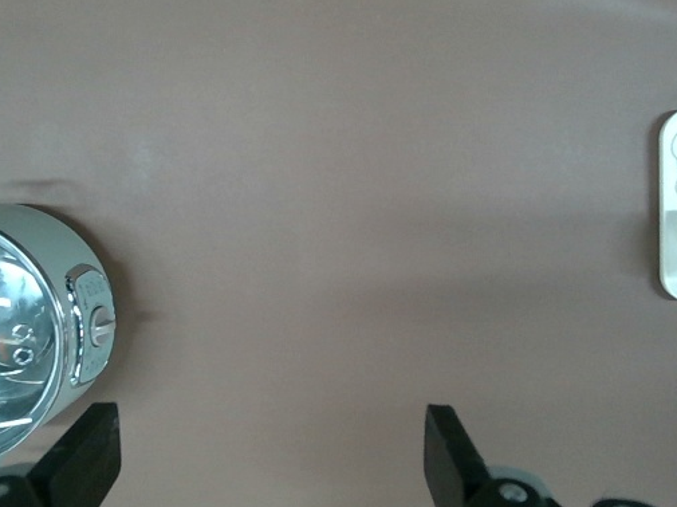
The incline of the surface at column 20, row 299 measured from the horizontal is 9 deg.
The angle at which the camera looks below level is 82 deg.
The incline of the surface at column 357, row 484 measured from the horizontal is 0 deg.
